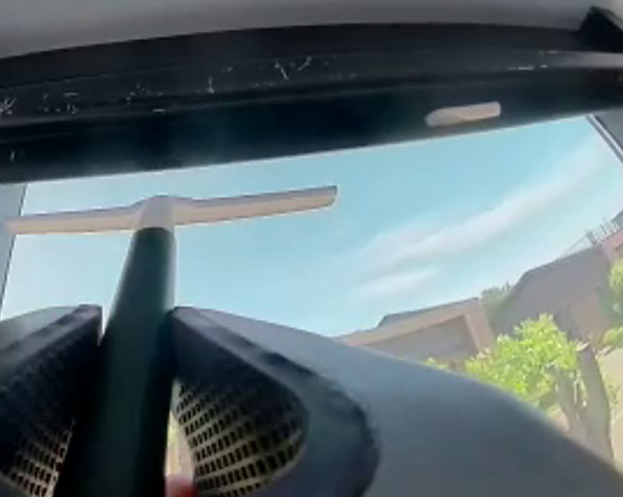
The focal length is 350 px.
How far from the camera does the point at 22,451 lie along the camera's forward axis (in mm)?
64

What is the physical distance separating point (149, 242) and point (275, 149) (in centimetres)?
13.2

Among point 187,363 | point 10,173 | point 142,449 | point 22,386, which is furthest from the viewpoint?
point 10,173

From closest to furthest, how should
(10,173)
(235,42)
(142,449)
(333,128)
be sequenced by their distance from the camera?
(142,449) < (10,173) < (333,128) < (235,42)

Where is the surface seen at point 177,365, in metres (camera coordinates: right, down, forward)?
(-0.038, 0.038, 0.107)

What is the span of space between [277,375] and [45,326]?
59 millimetres

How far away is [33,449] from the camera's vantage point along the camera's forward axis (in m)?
0.07

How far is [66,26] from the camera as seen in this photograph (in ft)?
0.74

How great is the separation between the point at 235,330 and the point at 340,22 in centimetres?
36.8

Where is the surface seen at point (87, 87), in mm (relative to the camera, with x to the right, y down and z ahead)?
(-141, -103, 181)

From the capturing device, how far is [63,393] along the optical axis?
0.264ft

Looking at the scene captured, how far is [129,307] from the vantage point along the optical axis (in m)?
0.11

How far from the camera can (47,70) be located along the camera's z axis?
0.736 feet

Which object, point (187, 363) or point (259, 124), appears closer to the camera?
point (187, 363)

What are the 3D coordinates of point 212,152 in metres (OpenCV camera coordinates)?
(-0.062, -0.062, 0.222)

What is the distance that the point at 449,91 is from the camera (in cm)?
28.2

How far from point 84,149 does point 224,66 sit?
4.54 inches

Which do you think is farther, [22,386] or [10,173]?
[10,173]

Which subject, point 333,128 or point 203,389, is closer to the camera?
point 203,389

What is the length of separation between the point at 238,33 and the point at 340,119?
155 millimetres

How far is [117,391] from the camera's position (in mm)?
90

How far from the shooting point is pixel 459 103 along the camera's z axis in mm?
288

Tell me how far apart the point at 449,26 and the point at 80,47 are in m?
0.43
